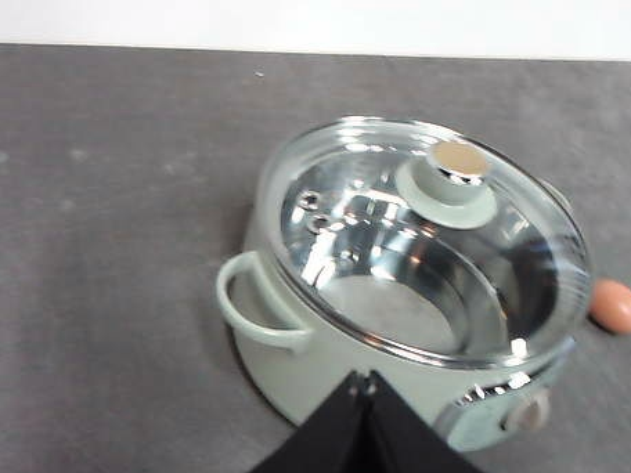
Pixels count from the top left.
<question>What's the distance to the pot @ (325, 354) from the camera position in mm?</question>
<answer>363 mm</answer>
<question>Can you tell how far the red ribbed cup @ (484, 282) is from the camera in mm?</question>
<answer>The camera can't see the red ribbed cup from here.</answer>
<question>For point (331, 85) and point (165, 411), which is farther from the camera?</question>
<answer>point (331, 85)</answer>
